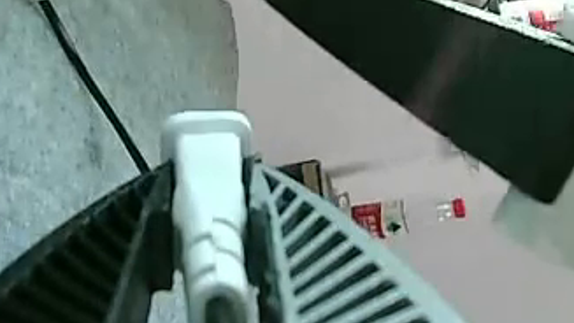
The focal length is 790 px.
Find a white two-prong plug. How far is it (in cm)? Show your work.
Position in the image: (206, 188)
Edge pixels: (174, 228), (244, 228)
Size in the image = 244 − 174 = 70 px
Actual size ≈ 1.0 cm
Distance from the camera = focal length × actual size ÷ size in the image = 790 × 1.0 ÷ 70 = 11.3 cm
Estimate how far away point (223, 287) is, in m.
0.105
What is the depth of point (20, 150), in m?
0.341
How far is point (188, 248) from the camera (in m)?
0.113
